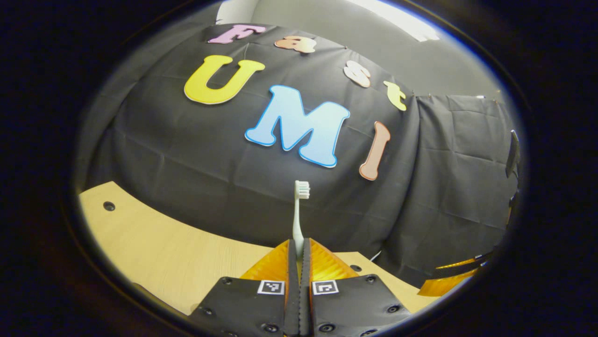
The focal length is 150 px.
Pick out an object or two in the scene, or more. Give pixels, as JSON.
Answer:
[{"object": "slim white toothbrush", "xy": [297, 229]}]

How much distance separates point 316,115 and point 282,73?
0.313 meters

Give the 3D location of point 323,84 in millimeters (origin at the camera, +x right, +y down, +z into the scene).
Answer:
(127, -519, 648)

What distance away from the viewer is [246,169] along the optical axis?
1.768ft

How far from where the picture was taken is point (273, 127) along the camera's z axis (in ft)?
1.886

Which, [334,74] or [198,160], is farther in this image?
[334,74]

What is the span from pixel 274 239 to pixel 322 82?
89.6cm

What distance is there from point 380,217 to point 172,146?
1120 mm

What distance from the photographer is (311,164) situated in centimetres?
61.4

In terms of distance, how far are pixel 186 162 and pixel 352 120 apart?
78.1 centimetres

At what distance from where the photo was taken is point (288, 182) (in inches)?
23.17

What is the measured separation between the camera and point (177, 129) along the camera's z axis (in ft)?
1.443

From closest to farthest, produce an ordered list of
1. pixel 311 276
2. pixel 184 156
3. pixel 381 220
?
pixel 311 276, pixel 184 156, pixel 381 220

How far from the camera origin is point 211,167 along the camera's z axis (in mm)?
496

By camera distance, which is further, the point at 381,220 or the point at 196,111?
the point at 381,220

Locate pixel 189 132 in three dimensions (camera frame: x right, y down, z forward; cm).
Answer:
(-43.4, -18.0, 46.2)

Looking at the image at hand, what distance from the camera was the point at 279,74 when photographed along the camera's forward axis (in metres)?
0.583

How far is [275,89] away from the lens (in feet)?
1.905
